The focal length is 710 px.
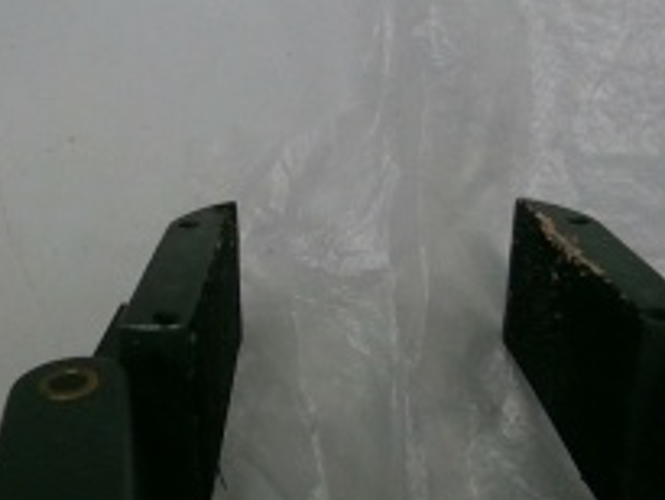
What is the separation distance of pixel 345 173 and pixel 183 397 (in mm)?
59

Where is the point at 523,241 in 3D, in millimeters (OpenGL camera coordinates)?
(25, 1, -93)

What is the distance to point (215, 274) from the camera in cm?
8.3

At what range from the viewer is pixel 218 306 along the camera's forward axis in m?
0.08

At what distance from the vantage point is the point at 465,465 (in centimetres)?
9.0

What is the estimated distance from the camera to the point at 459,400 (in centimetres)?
9.3

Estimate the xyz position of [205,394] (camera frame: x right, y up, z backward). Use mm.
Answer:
(-14, -15, -76)

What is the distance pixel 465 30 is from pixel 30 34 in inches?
3.61

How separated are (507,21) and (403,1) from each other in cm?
2.2

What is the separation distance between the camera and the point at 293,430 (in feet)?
0.30

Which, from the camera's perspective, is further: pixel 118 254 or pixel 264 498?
pixel 118 254

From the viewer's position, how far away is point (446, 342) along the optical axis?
9.6 cm

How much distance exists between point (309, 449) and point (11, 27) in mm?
113

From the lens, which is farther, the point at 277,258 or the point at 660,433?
the point at 277,258

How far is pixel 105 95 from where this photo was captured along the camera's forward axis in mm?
139

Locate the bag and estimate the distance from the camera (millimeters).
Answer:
[624, 14], 143 millimeters

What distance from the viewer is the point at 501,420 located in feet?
0.30

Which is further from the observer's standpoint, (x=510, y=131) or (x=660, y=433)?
(x=510, y=131)
